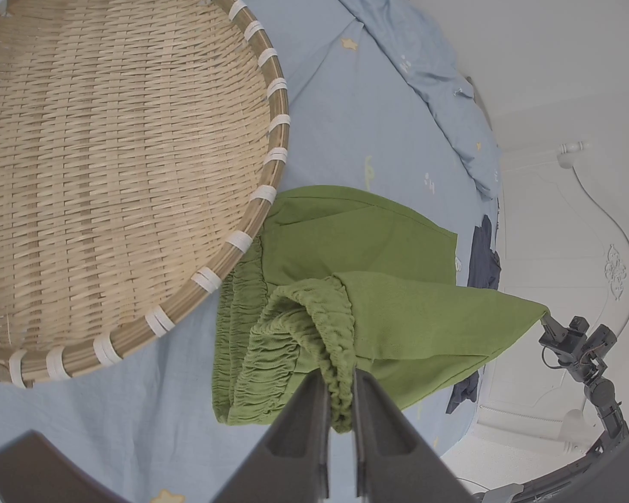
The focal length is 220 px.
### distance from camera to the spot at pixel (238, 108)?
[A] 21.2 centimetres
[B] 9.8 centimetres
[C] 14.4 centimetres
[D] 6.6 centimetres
C

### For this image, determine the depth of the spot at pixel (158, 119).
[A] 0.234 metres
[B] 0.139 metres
B

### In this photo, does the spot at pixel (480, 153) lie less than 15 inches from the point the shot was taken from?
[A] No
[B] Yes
A

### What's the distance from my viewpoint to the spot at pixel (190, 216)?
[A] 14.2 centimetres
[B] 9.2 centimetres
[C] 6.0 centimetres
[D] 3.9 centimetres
A

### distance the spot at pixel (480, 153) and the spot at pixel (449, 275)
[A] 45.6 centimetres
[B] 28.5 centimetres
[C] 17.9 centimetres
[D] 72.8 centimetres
A

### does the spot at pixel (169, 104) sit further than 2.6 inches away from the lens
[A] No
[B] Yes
B

